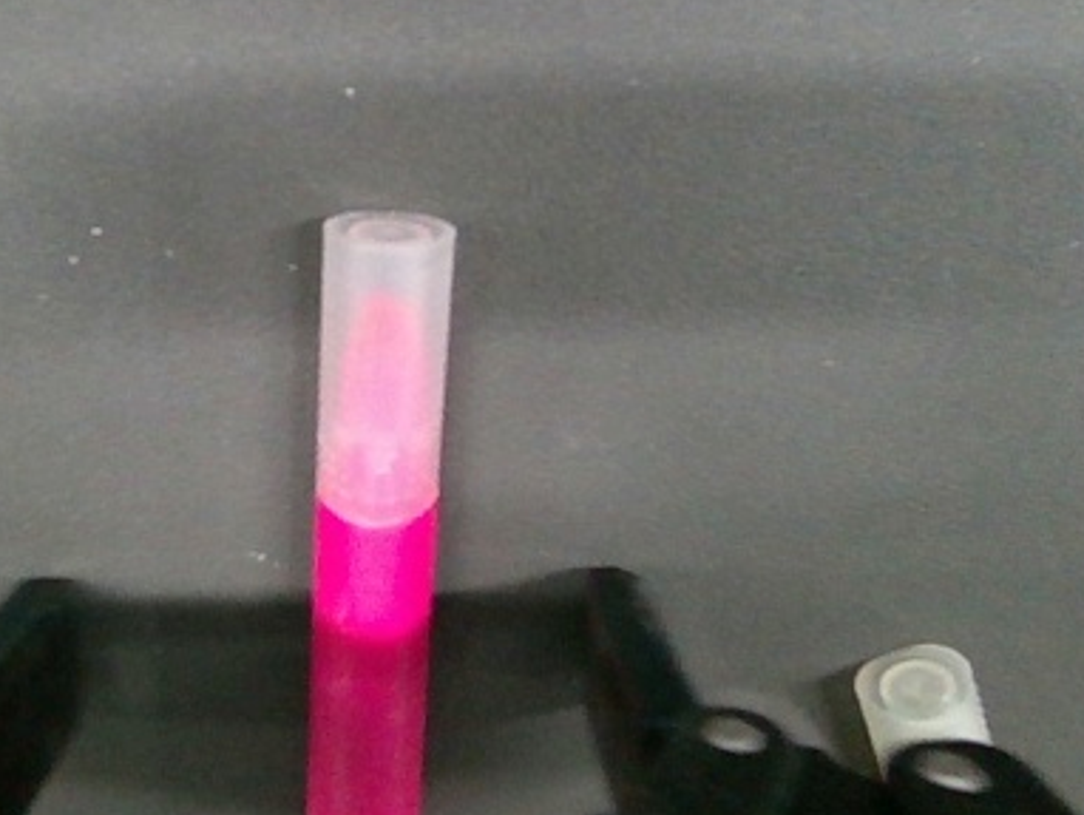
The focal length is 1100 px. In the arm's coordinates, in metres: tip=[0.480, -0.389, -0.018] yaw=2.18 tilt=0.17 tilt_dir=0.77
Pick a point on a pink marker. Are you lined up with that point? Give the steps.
Pink marker: at (384, 308)
Where the gripper would land: (334, 666)
Error right in the picture ~ 0.009 m
Error up in the picture ~ 0.061 m
Picture right, in the arm's axes = (cos(yaw), sin(yaw)) = (cos(2.18), sin(2.18)) = (-0.572, 0.820)
Picture up, in the arm's axes = (-sin(yaw), cos(yaw)) = (-0.820, -0.572)
Move = error right * picture right + error up * picture up = 0.009 * (-0.572, 0.820) + 0.061 * (-0.820, -0.572) = (-0.055, -0.028) m
Goal = tip + move = (0.480, -0.389) + (-0.055, -0.028) = (0.425, -0.417) m
Length of the move = sqrt((-0.055)**2 + (-0.028)**2) = 0.062 m
Lined up (within 0.02 m)? 0.062 >= 0.02, so no
